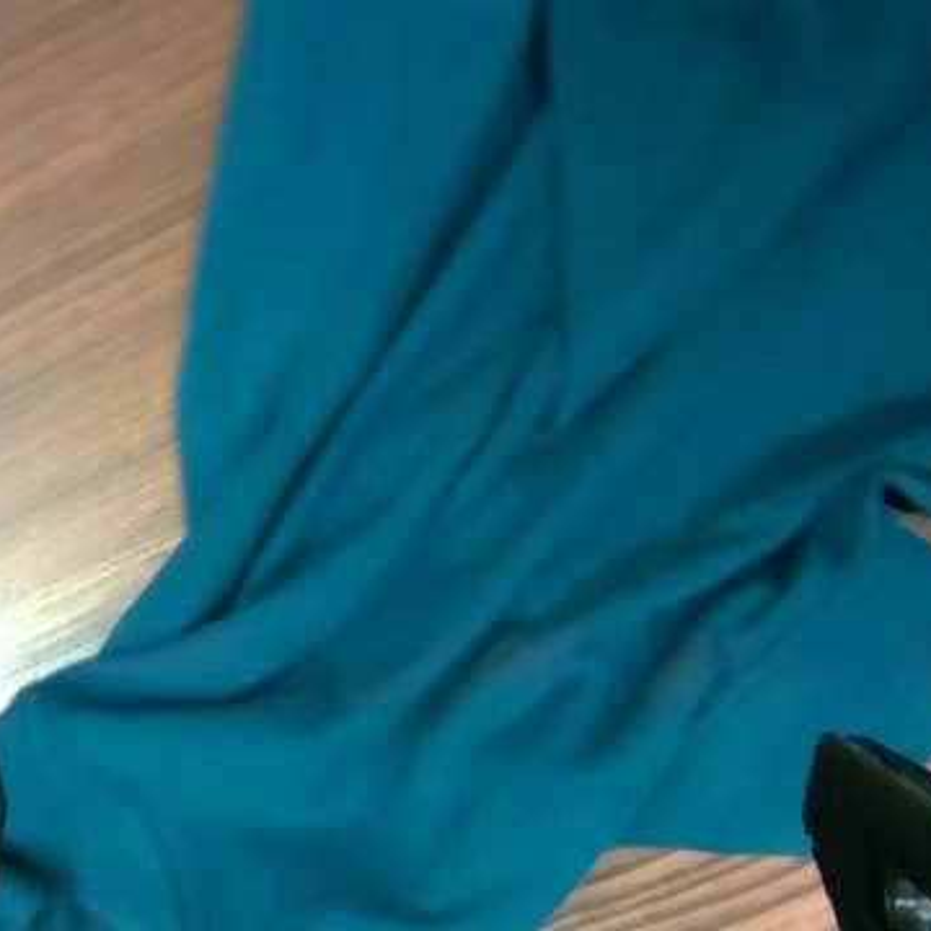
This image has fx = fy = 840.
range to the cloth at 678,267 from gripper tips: 12 inches.
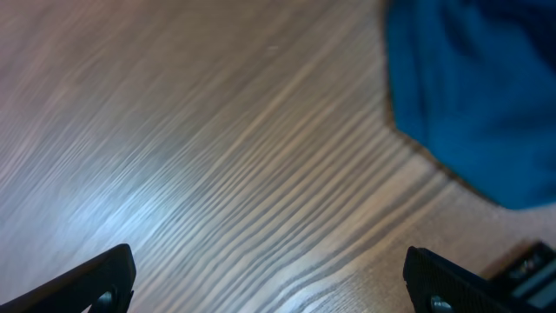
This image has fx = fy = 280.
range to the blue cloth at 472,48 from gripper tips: 8 inches.
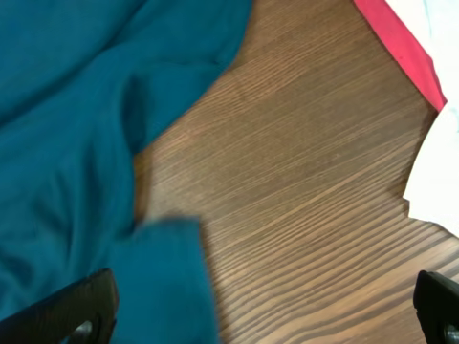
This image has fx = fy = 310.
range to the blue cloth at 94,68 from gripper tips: 14 inches.
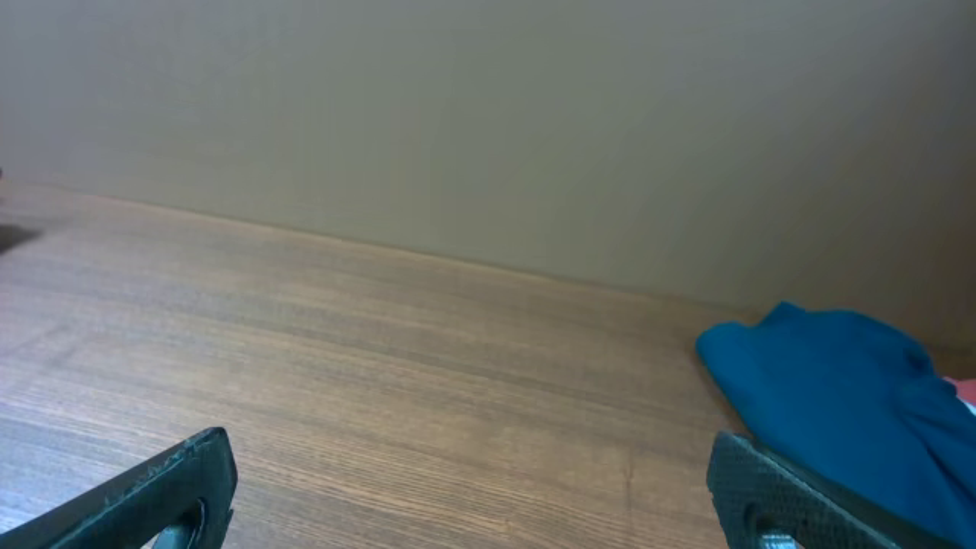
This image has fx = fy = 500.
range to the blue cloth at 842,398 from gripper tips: 17 inches.
